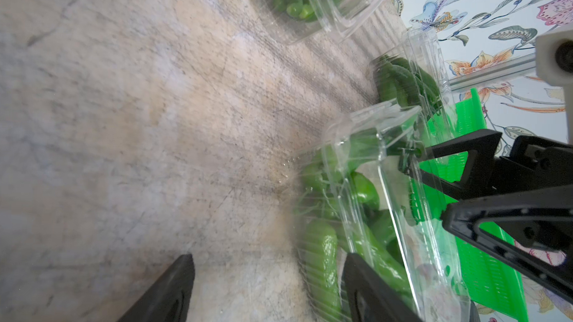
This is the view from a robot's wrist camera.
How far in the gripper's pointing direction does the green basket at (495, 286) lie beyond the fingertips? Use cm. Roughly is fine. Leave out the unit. 11
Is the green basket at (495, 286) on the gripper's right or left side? right
